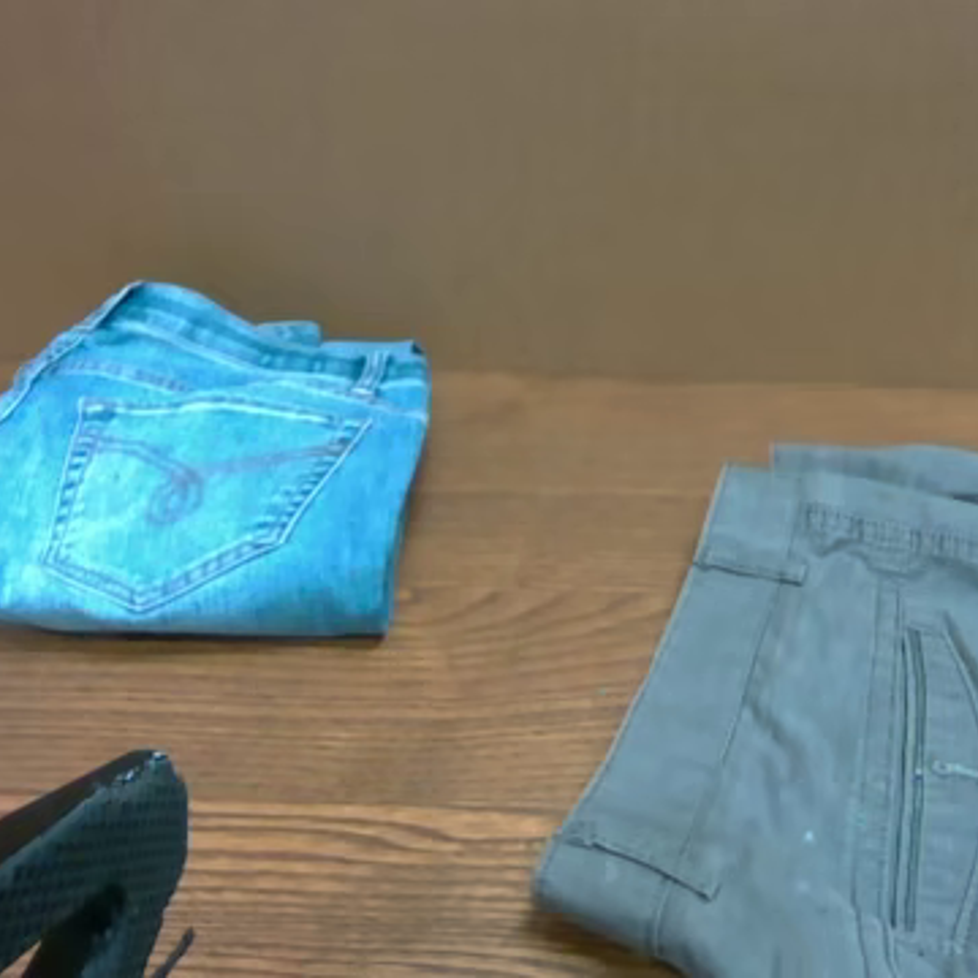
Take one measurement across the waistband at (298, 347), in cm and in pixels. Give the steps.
Real size ≈ 19.6 cm
Edges: (109, 301), (428, 379)
Apparent size = √((428 − 109)² + (379 − 301)²) = 328 px
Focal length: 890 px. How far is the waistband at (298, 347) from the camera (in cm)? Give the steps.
Distance = focal length × real size / apparent size = 890 × 19.6 / 328 = 53.2 cm
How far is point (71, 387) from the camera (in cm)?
46.5
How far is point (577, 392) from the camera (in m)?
0.598
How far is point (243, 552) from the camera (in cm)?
36.5
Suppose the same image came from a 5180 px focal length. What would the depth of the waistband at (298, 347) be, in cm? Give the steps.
Distance = focal length × real size / apparent size = 5180 × 19.6 / 328 = 309.5 cm
